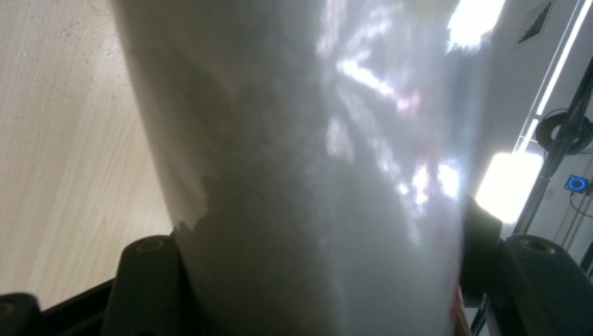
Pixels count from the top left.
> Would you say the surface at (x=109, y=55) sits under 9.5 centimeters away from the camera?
Nope.
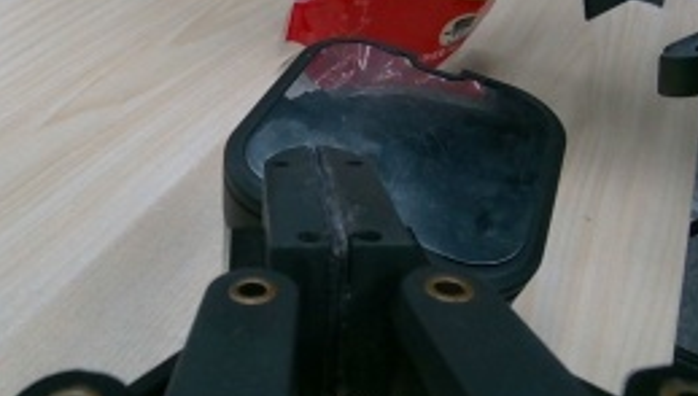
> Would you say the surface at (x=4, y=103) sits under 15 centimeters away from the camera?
Nope.
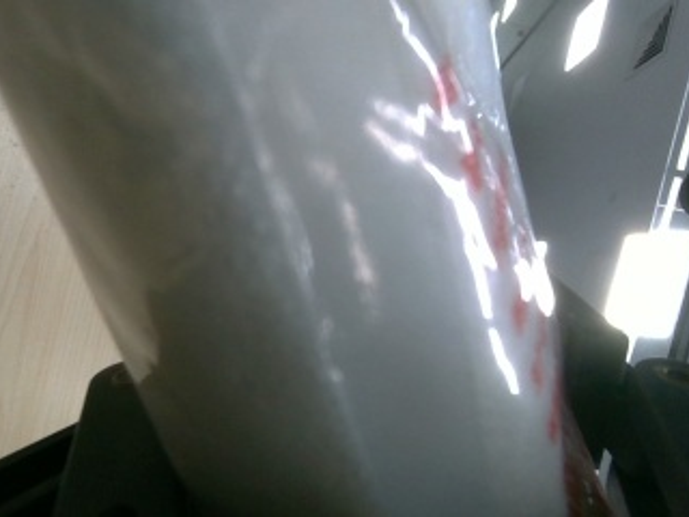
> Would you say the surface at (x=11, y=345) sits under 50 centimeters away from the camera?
Yep.
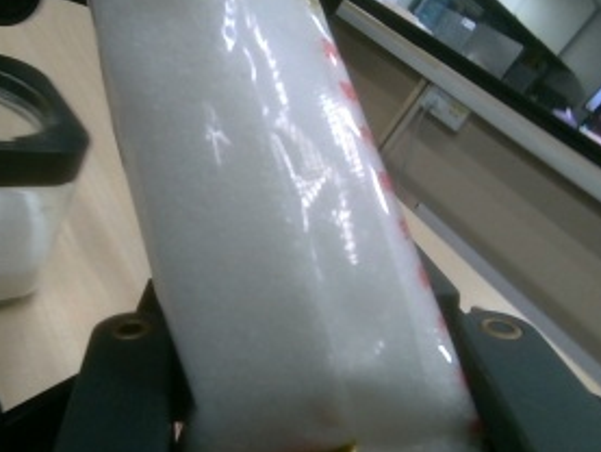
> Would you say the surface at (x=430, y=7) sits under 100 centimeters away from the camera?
Nope.
